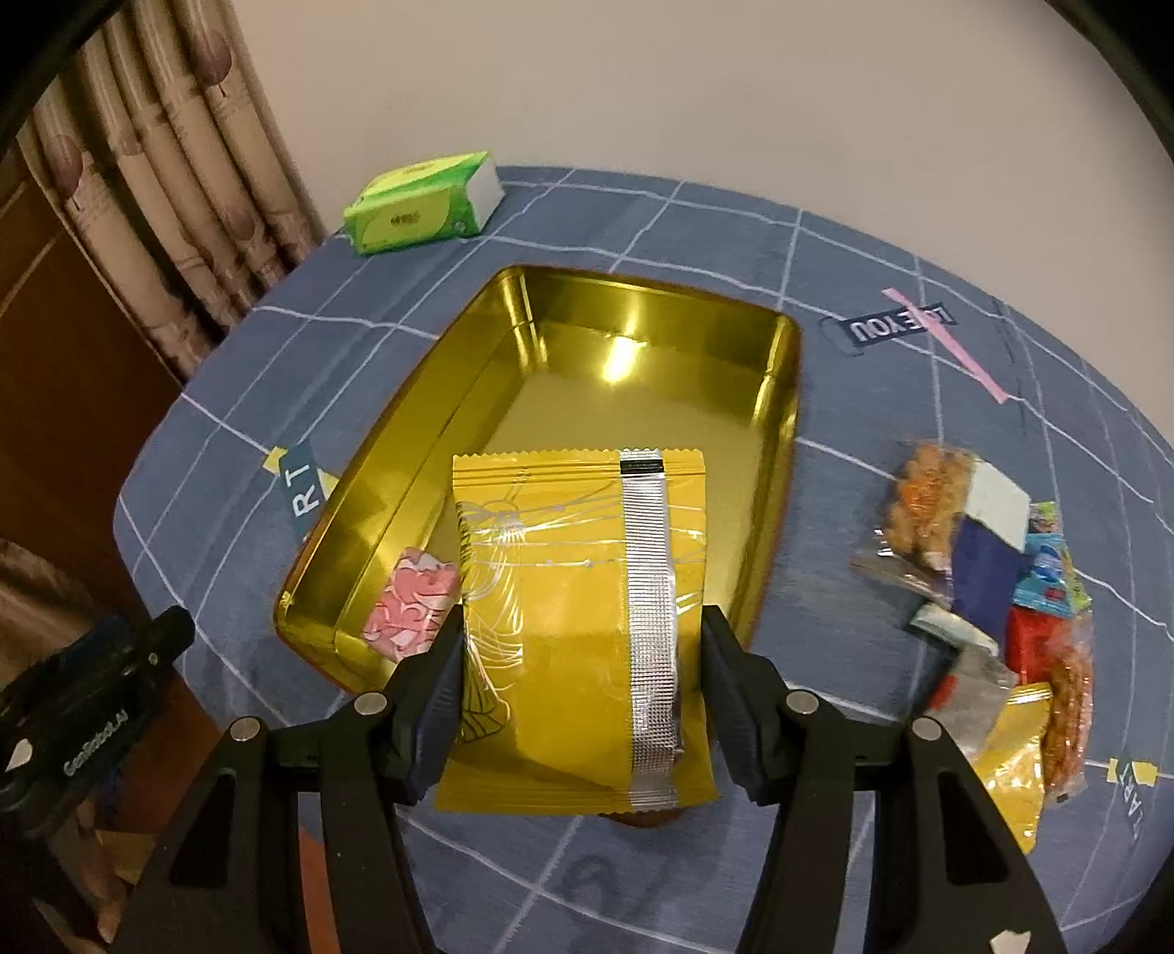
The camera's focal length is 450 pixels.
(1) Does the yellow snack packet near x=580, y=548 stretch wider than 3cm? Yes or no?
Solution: Yes.
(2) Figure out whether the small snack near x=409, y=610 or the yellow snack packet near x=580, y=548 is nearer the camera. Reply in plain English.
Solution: The yellow snack packet is closer.
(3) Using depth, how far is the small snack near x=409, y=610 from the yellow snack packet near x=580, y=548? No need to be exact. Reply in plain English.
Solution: ~10cm
